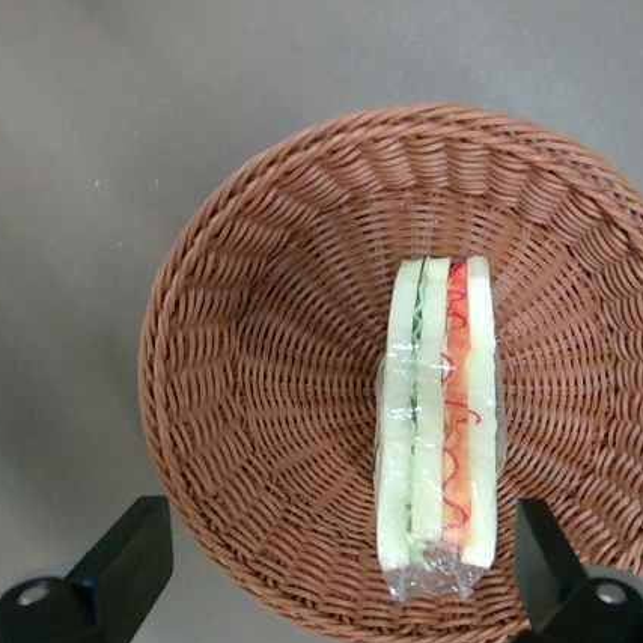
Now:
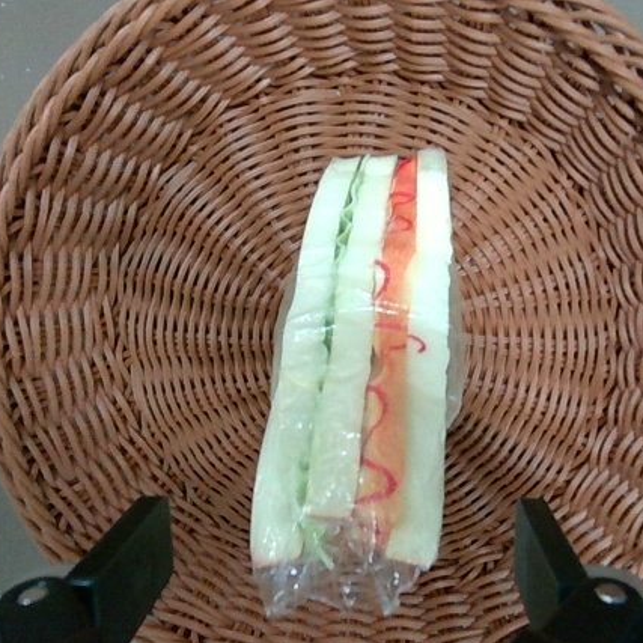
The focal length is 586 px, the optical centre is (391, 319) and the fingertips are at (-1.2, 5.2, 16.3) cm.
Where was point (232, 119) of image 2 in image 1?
[321, 223]
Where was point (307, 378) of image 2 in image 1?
[405, 446]
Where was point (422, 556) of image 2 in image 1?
[485, 561]
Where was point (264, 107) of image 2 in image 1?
[345, 215]
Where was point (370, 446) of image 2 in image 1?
[448, 491]
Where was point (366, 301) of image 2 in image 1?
[438, 387]
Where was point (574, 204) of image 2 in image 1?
[583, 284]
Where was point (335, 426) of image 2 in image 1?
[426, 481]
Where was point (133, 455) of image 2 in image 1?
[251, 472]
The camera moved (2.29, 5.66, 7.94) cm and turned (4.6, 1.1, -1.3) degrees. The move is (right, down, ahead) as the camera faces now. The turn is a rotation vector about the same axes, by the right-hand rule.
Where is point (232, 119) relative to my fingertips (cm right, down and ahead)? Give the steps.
Match in image 1: (321, 223)
Lens distortion: small
With the camera's turn undone = (321, 223) rotated by (-4.6, -1.1, 1.3) degrees = (312, 269)
Disparity in y = 269 - 119 = 150 px
Pixels from centre = 269 - 319 = -50 px
Depth = (focal length × move down - pixels from centre × move ahead) / disparity = (586 × 5.66 - (-50) × 7.94) / 150 = (3316.76 - (-397)) / 150 = 3713.76 / 150 = 24.8 cm
Right of the camera = (x - centre x) × depth / focal length = (232 - 391) × 24.8 / 586 = -6.7 cm
Down from the camera = (y - centre y) × depth / focal length = (119 - 319) × 24.8 / 586 = -8.5 cm
Offset = (right, down, depth) - fingertips = (-6.7, -8.5, 24.8) - (-1.2, 5.2, 16.3) = (-5.5, -13.7, 8.5) cm
Would closing now pinch that exact spot? no
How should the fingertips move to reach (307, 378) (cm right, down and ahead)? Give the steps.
Match in image 1: (405, 446)
Lens distortion: small
With the camera's turn undone = (405, 446) rotated by (-4.6, -1.1, 1.3) degrees = (390, 496)
Disparity in y = 496 - 378 = 118 px
Pixels from centre = 496 - 319 = 177 px
Depth = (focal length × move down - pixels from centre × move ahead) / disparity = (586 × 5.66 - 177 × 7.94) / 118 = (3316.76 - 1405.38) / 118 = 1911.38 / 118 = 16.2 cm
Right of the camera = (x - centre x) × depth / focal length = (307 - 391) × 16.2 / 586 = -2.3 cm
Down from the camera = (y - centre y) × depth / focal length = (378 - 319) × 16.2 / 586 = 1.6 cm
Offset = (right, down, depth) - fingertips = (-2.3, 1.6, 16.2) - (-1.2, 5.2, 16.3) = (-1.1, -3.6, -0.1) cm
Would closing now pinch that exact spot? no
